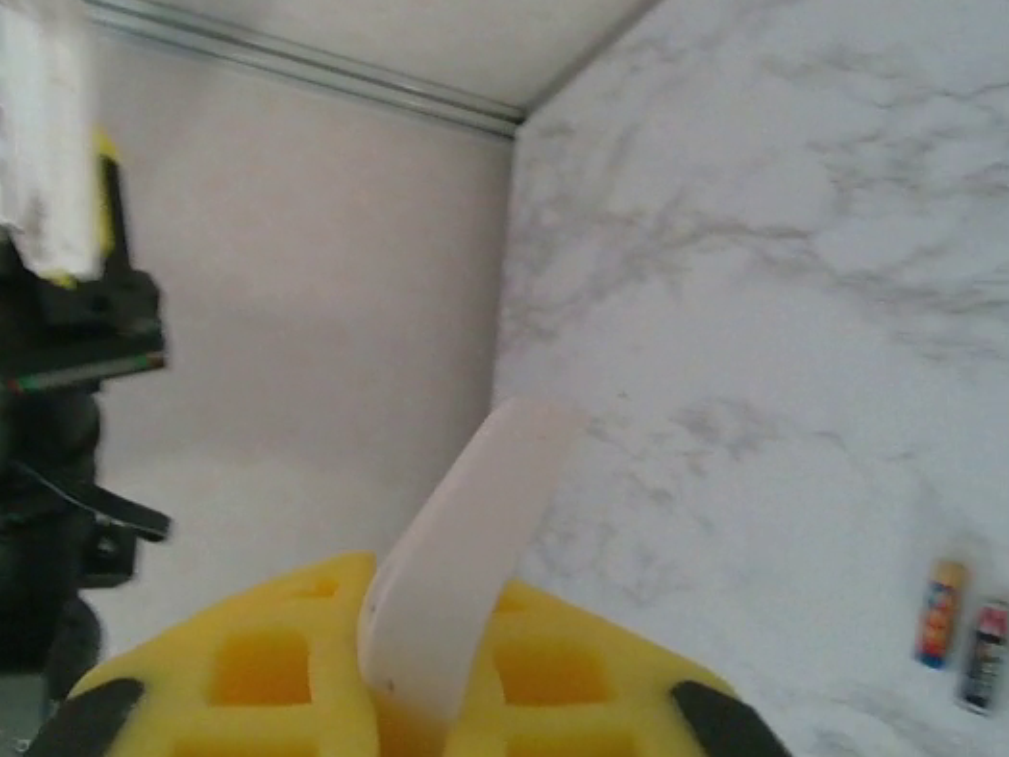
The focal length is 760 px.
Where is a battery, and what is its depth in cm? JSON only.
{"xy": [938, 615], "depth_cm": 29.9}
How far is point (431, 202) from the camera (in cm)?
84.6
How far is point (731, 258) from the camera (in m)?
0.467
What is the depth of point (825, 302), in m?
0.392
